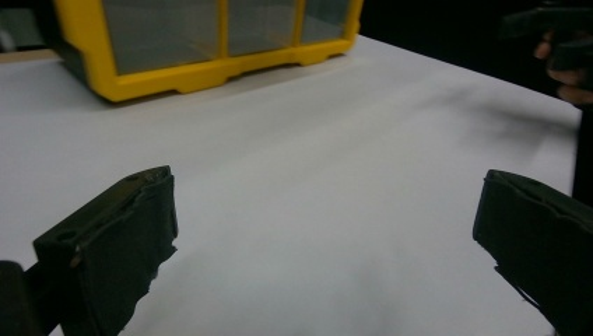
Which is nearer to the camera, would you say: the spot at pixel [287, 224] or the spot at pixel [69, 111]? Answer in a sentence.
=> The spot at pixel [287, 224] is closest.
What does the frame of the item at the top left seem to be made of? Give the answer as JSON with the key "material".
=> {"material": "plastic"}
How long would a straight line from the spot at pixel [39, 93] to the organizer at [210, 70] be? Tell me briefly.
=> Estimated: 15.4 centimeters.
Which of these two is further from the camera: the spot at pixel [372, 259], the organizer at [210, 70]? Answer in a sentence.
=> The organizer at [210, 70] is farther.
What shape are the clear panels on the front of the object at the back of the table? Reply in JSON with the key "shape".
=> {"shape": "rectangular"}
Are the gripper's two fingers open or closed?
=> open, with nothing between them
